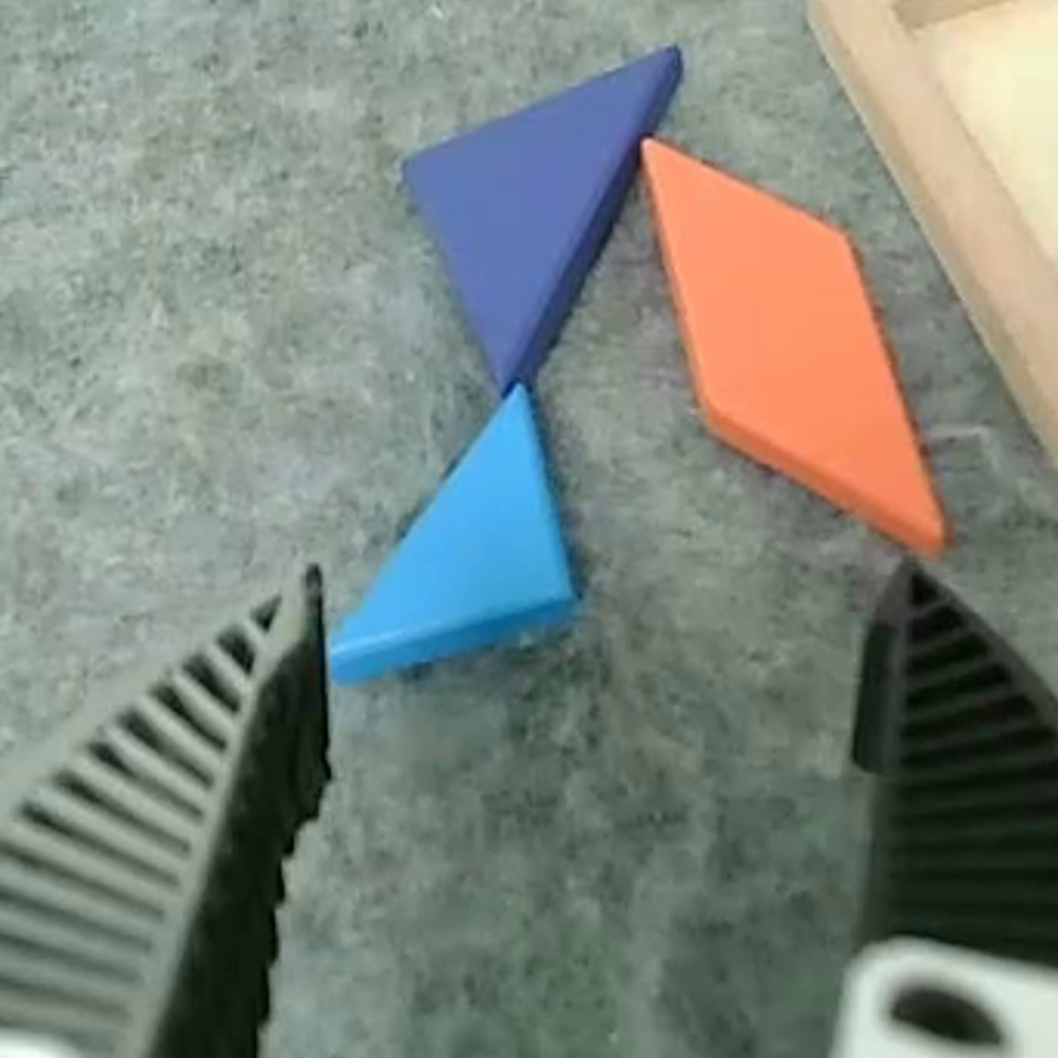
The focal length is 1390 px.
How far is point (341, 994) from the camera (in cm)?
16.7
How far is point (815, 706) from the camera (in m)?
0.172
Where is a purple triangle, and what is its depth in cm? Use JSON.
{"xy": [542, 193], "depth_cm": 21.1}
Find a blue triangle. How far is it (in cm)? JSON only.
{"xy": [465, 549], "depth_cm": 18.1}
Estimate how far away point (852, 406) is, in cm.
18.6
